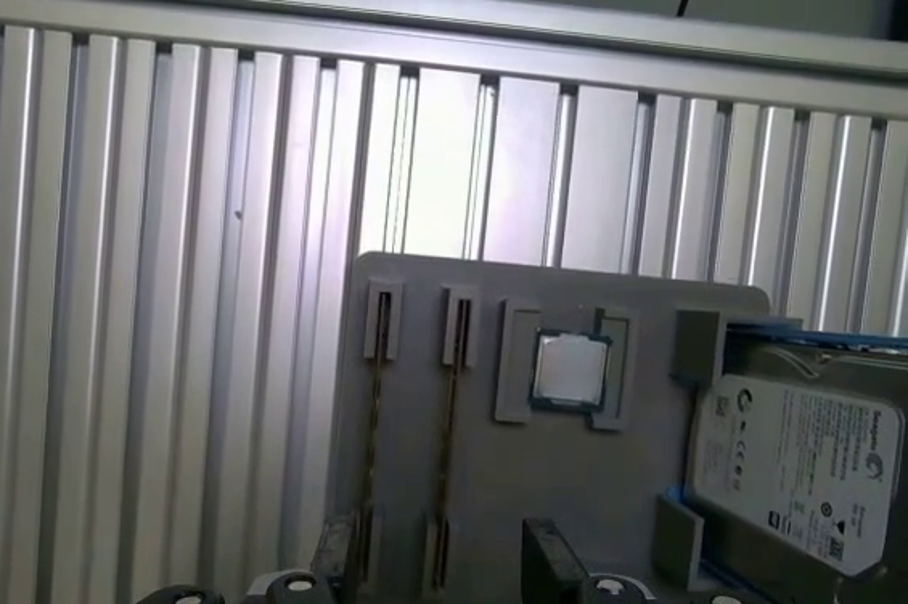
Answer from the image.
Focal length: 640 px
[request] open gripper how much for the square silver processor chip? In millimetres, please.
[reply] about 33 millimeters
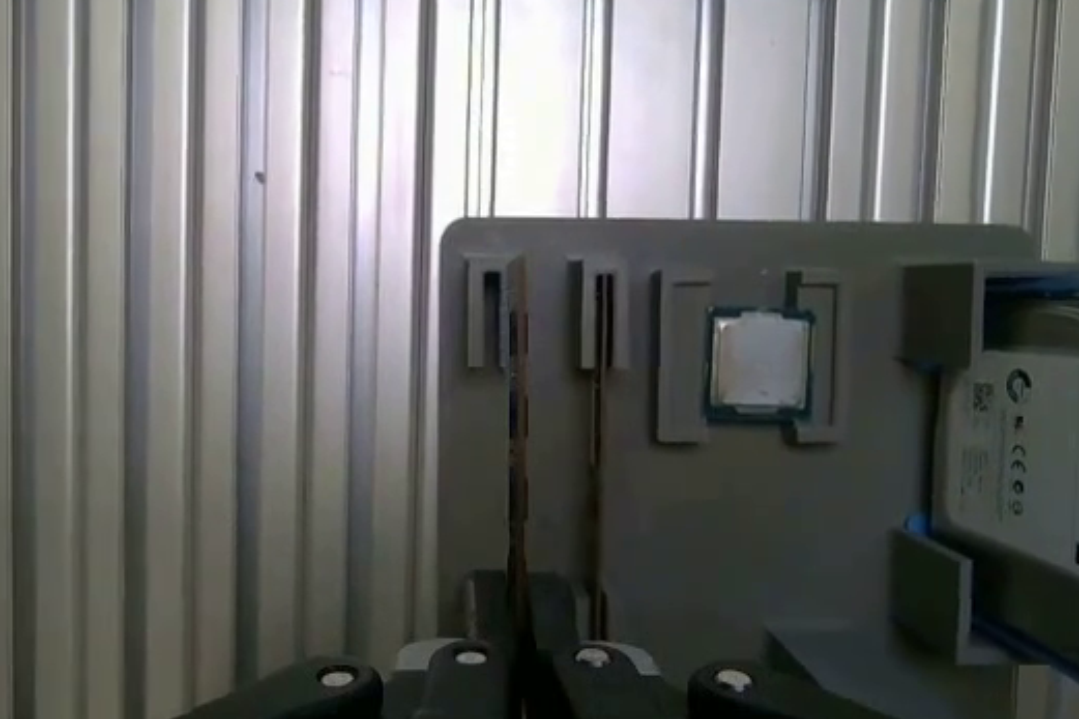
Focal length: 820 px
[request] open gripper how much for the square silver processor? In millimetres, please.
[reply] about 32 millimeters
